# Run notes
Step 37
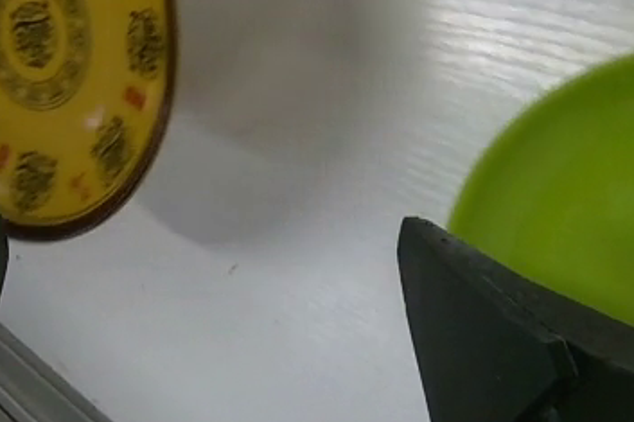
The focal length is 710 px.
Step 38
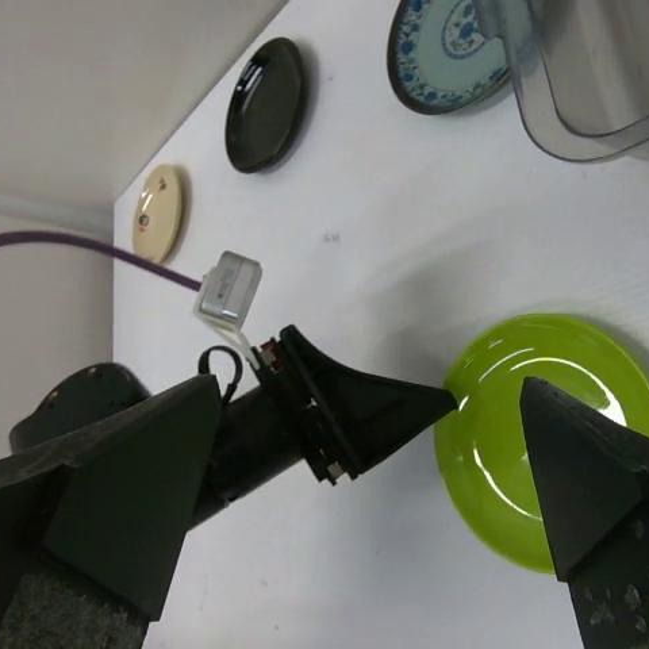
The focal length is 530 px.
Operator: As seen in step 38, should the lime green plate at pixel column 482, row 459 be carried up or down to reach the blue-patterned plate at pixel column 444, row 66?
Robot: up
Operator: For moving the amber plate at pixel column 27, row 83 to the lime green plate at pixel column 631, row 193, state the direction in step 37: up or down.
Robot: down
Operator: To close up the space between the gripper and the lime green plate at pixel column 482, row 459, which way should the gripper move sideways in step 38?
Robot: right
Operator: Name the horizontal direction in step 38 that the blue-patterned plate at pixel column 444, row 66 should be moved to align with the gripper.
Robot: left
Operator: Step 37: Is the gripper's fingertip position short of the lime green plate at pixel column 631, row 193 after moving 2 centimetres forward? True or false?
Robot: True
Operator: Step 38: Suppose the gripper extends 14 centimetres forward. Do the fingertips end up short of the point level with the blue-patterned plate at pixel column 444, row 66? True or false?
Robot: True
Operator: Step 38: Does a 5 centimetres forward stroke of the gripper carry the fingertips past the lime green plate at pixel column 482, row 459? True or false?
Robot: False
